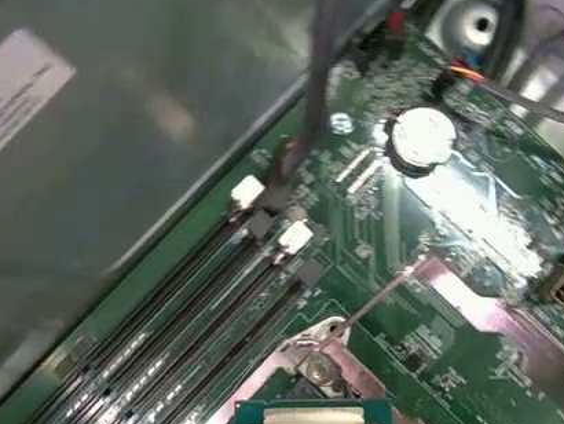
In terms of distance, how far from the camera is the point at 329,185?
0.186 metres

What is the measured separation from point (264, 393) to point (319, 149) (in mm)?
83

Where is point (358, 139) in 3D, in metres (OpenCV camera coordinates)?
(0.026, -0.025, 0.188)

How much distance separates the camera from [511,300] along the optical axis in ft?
0.580

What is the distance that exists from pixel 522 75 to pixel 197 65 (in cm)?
14.0

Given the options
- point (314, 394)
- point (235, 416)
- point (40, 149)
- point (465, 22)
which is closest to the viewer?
point (40, 149)

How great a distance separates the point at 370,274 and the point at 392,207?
24mm

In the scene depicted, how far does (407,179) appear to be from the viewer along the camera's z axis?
0.185 m

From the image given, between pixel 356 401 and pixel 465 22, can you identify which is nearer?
pixel 356 401

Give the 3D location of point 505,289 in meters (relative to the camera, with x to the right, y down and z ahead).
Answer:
(0.074, 0.026, 0.178)

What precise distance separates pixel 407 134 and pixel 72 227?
10.9 cm

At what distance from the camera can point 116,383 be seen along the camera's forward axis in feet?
0.580

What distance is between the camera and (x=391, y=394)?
17.4cm

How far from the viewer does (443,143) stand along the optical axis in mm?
181

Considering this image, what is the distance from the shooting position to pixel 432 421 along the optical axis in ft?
0.565

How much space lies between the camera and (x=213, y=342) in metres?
0.178

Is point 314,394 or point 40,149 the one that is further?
point 314,394

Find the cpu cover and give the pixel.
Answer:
(515, 340)
